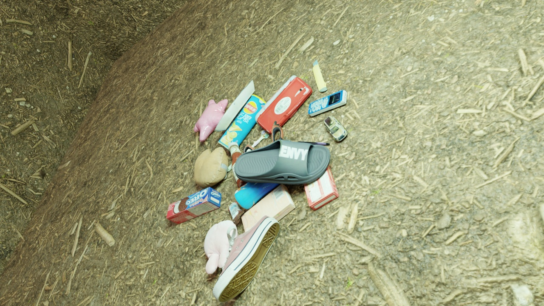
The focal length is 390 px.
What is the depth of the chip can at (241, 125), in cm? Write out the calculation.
Opposite edges: (261, 98), (225, 148)
Real span across the line of sight ≈ 21.4 cm
Span in the image = √((261 - 225)² + (148 - 98)²) = 62 px
Distance from the camera = focal length · real span / span in the image = 390 · 21.4 / 62 = 134.6 cm
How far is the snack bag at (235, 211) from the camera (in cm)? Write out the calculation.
Opposite edges: (228, 206), (240, 219)
Real span across the line of sight ≈ 5.1 cm
Span in the image = √((240 - 228)² + (219 - 206)²) = 18 px
Distance from the camera = focal length · real span / span in the image = 390 · 5.1 / 18 = 110.5 cm
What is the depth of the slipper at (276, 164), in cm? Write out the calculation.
Opposite edges: (237, 159), (328, 164)
Real span across the line of sight ≈ 23.9 cm
Span in the image = √((328 - 237)² + (164 - 159)²) = 91 px
Distance from the camera = focal length · real span / span in the image = 390 · 23.9 / 91 = 102.4 cm
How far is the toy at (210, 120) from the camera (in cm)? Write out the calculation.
Opposite edges: (226, 98), (200, 141)
Real span across the line of sight ≈ 19.6 cm
Span in the image = √((226 - 200)² + (141 - 98)²) = 50 px
Distance from the camera = focal length · real span / span in the image = 390 · 19.6 / 50 = 152.9 cm
